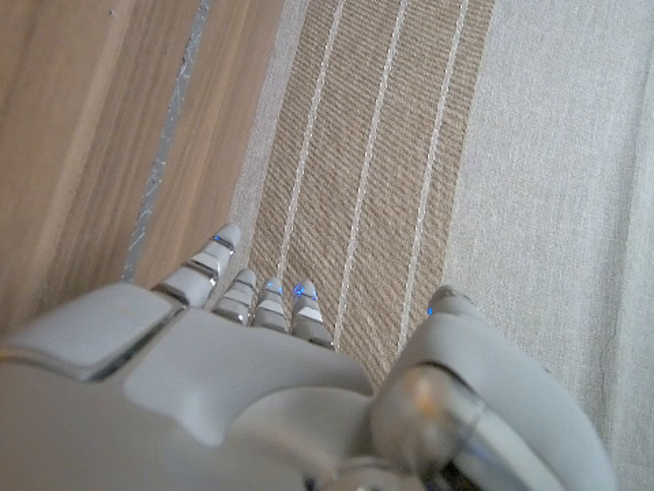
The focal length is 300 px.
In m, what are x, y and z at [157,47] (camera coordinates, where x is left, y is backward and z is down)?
(0.109, -0.187, -0.117)

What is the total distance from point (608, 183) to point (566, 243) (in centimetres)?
13.3

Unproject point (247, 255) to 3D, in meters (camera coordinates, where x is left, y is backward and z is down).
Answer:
(0.125, -0.457, 0.015)

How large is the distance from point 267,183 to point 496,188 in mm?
381

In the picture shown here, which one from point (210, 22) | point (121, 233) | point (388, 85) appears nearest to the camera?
point (121, 233)

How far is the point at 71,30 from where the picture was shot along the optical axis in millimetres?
121

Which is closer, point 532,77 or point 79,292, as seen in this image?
point 79,292

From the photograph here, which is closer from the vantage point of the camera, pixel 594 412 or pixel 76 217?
pixel 76 217

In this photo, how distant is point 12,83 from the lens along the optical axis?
0.10 meters

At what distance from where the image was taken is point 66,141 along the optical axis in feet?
0.43

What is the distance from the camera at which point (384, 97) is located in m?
0.53

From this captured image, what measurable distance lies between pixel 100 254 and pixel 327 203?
34.6cm

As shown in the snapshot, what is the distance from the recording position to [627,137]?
59.1 centimetres

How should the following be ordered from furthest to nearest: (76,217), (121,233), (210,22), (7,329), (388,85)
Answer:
(388,85) → (210,22) → (121,233) → (76,217) → (7,329)

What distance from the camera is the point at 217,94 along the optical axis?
0.31m

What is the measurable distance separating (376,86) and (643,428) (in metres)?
0.68

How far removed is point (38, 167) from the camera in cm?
11.9

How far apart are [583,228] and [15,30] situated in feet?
2.32

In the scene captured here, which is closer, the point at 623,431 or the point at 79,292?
the point at 79,292

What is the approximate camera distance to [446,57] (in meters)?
0.55

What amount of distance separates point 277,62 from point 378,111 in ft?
0.60

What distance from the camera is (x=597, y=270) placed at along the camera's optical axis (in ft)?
1.80

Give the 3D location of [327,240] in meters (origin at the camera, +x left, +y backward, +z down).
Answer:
(0.001, -0.478, -0.006)
